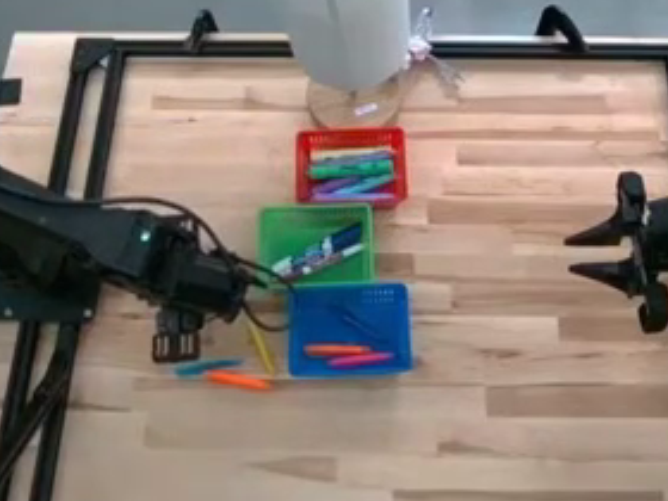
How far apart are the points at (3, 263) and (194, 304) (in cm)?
25.3
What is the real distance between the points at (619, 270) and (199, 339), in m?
0.496
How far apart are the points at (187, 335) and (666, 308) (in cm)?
54.4
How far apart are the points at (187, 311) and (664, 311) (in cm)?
55.0
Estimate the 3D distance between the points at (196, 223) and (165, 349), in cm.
15.7
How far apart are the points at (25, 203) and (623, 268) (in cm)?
62.8
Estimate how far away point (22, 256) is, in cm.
87.8
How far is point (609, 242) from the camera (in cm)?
92.0
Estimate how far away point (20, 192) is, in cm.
70.3
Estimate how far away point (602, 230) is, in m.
0.894
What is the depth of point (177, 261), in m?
0.797
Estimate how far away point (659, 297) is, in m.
0.824
